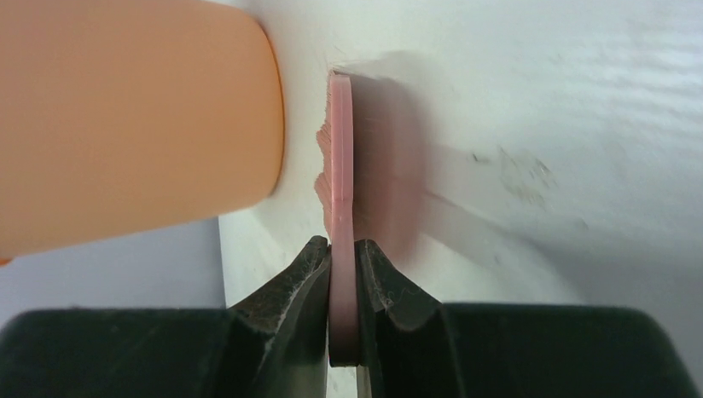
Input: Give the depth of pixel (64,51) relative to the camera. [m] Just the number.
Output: 0.24
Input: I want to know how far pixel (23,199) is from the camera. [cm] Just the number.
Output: 24
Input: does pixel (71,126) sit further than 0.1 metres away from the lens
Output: yes
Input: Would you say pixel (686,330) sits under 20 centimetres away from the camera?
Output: yes
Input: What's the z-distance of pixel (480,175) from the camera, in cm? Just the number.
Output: 15
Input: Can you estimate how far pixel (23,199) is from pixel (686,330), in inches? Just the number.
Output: 14
